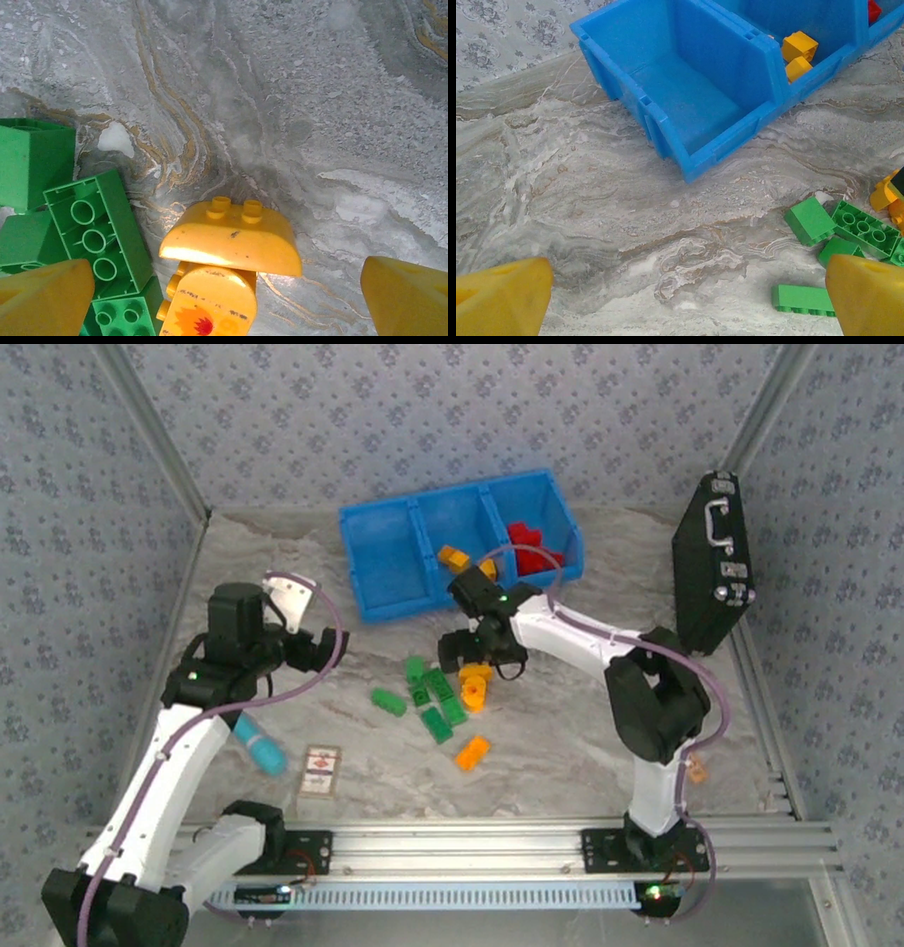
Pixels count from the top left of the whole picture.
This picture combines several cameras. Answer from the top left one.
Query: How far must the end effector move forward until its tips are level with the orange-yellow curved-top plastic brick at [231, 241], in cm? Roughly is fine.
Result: Still 2 cm.
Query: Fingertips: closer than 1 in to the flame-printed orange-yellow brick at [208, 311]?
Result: no
